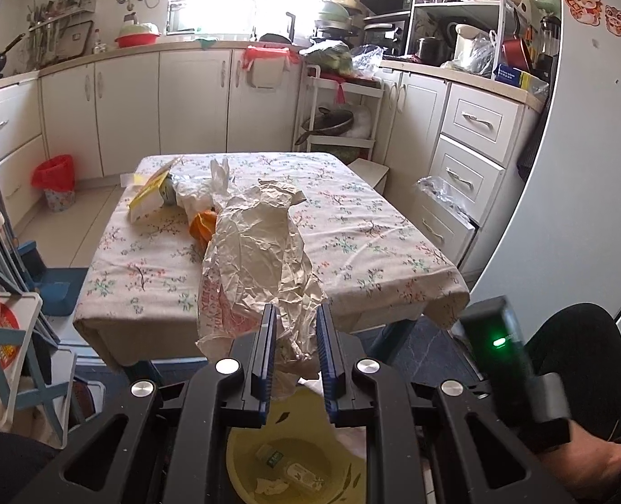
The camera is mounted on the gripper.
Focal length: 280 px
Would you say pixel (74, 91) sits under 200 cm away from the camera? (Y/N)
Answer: Y
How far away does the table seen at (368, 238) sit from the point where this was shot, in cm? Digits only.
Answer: 40.9
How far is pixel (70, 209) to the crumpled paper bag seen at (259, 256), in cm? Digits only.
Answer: 149.8
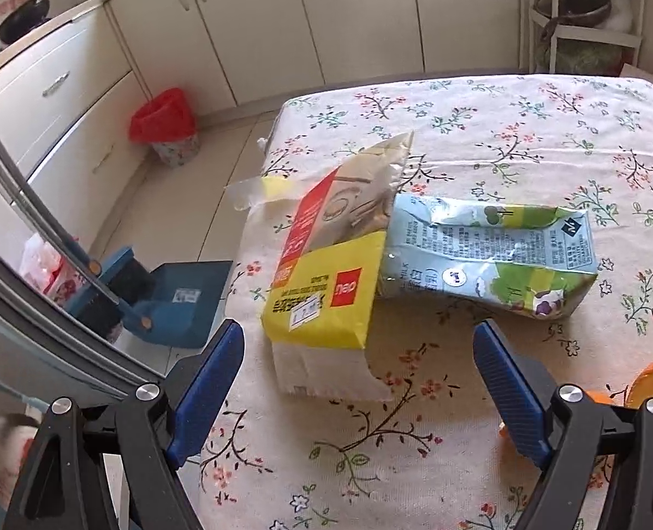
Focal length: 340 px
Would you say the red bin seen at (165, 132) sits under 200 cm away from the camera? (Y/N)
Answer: Y
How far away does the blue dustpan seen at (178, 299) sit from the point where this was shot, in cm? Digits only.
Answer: 76.0
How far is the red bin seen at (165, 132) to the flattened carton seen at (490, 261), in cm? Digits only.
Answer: 121.1
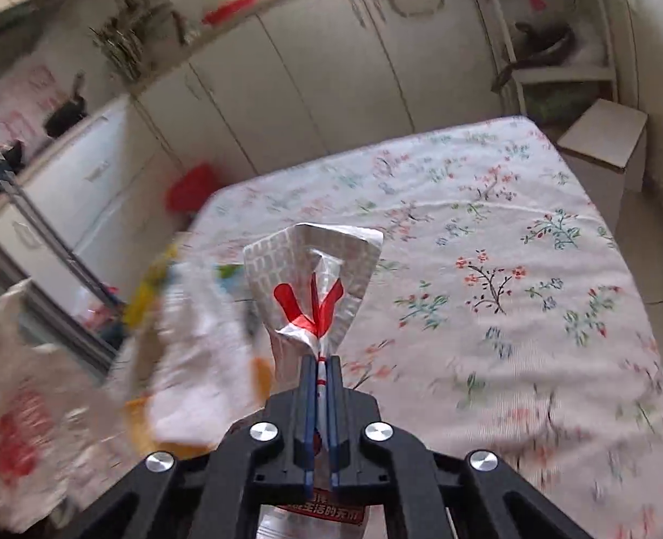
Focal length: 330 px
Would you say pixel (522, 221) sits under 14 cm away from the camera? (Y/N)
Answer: N
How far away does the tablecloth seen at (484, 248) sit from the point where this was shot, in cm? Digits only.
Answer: 23.9
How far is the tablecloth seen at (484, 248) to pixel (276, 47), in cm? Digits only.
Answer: 116.3
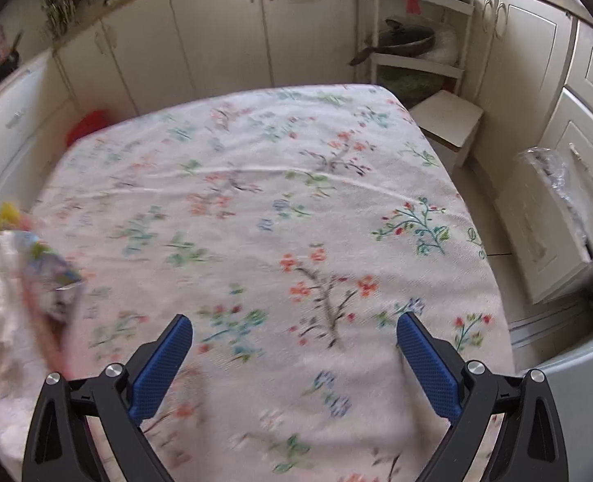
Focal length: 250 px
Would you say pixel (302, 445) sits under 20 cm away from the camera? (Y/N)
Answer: Y
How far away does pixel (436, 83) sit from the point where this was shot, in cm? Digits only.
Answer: 67.4
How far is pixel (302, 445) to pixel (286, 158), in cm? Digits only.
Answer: 18.6
